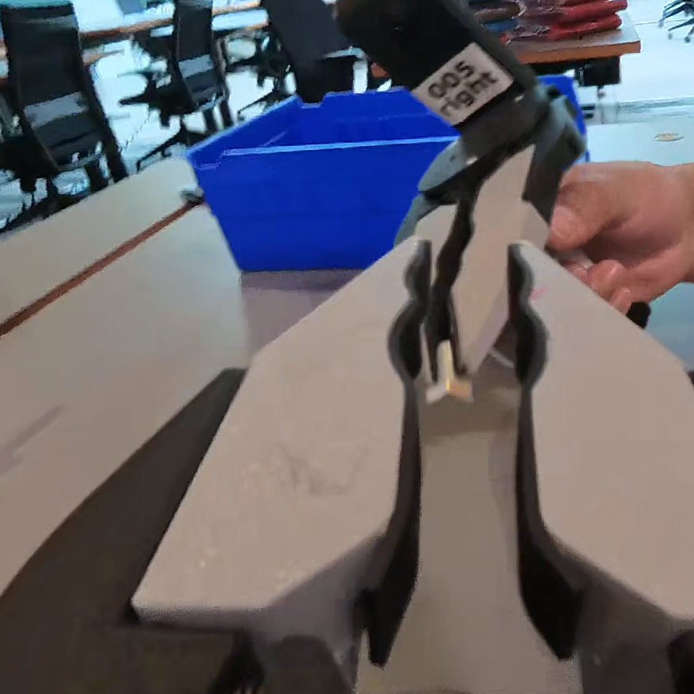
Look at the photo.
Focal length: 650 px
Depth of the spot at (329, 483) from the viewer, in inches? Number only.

3.2

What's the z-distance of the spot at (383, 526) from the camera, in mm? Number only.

74

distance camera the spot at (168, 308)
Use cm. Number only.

52.1

